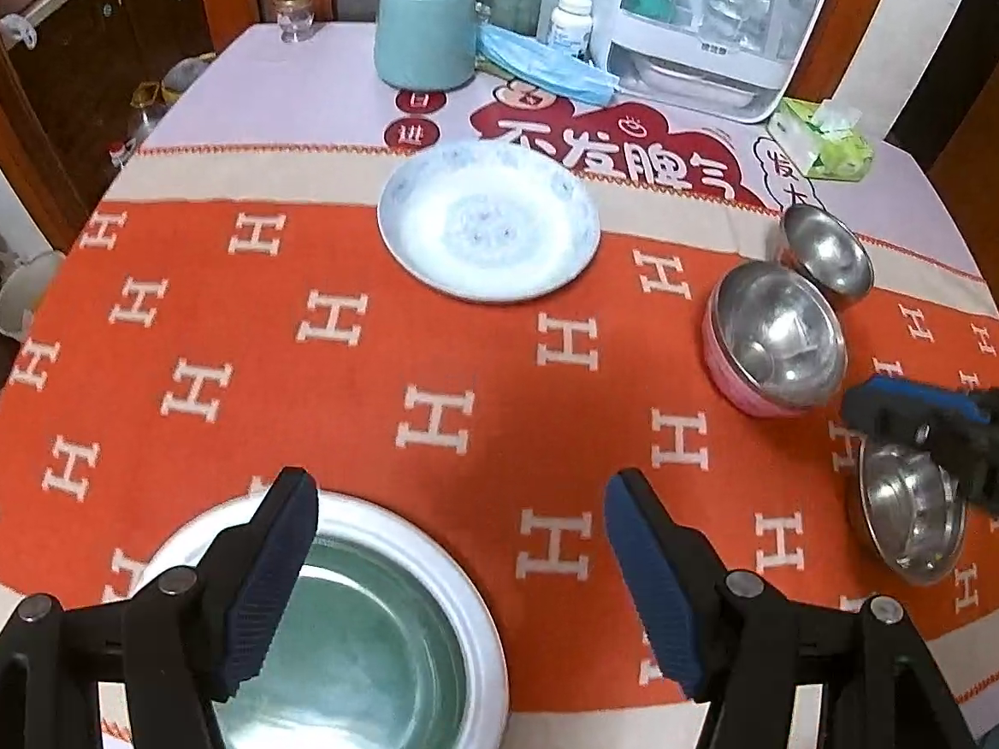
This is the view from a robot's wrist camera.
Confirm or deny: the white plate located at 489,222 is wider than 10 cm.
yes
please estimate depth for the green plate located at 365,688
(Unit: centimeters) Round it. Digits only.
25
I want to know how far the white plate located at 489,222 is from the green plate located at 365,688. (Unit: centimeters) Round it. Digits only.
36
